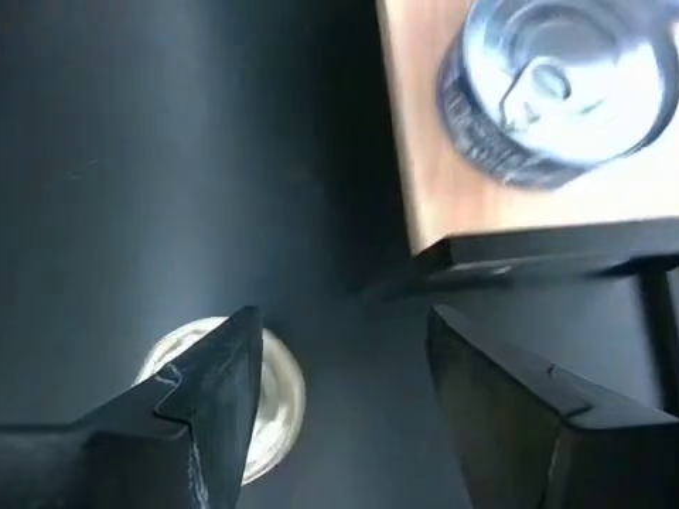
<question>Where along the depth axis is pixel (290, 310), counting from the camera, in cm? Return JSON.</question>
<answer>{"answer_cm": 32.1}</answer>
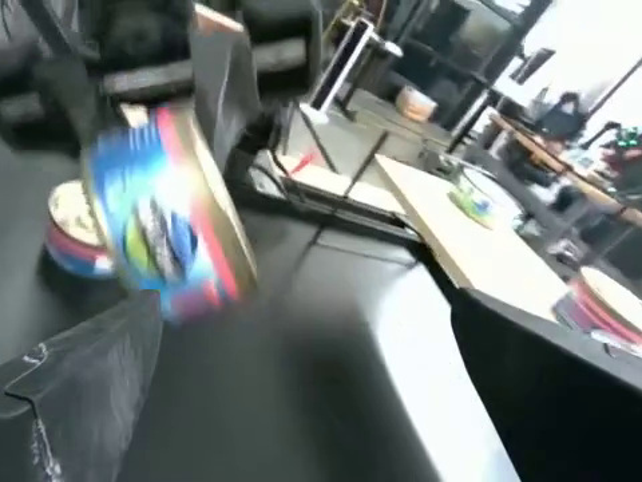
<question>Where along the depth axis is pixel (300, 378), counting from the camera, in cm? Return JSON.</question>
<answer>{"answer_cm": 40.2}</answer>
